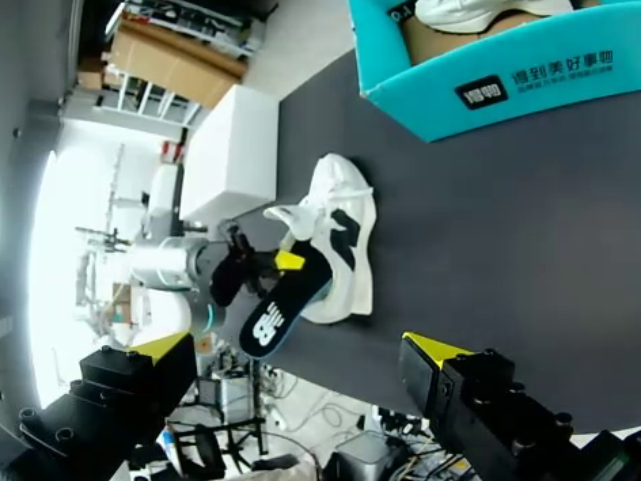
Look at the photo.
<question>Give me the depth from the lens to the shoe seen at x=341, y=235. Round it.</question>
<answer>The camera sees the shoe seen at x=341, y=235 at a depth of 44 centimeters.</answer>
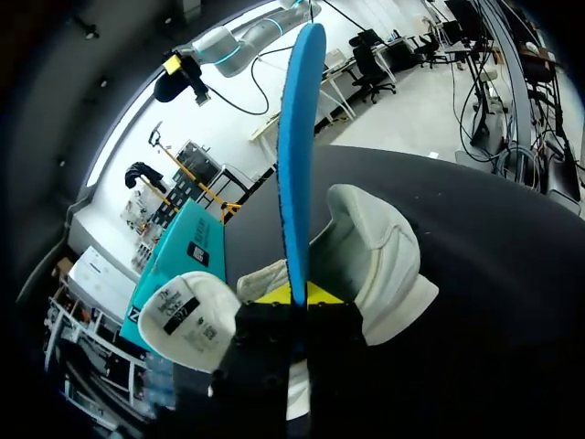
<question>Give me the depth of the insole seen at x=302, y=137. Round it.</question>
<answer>The camera sees the insole seen at x=302, y=137 at a depth of 7 centimeters.</answer>
